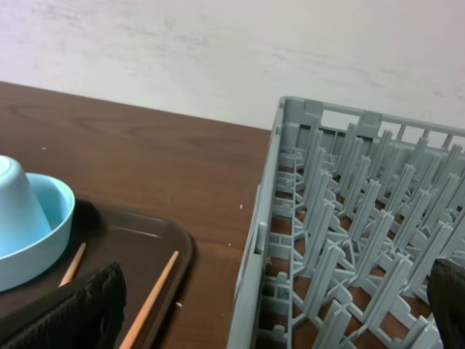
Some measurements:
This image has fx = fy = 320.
the chopstick located at <141, 316> vertical offset from gripper line, tool frame ... 13.3 centimetres down
the chopstick located at <141, 316> L/R of the jaws ... Left
hand lateral shift for the cup ... 20.0 centimetres left
sensor-to-chopstick located at <141, 316> distance ... 24.5 centimetres
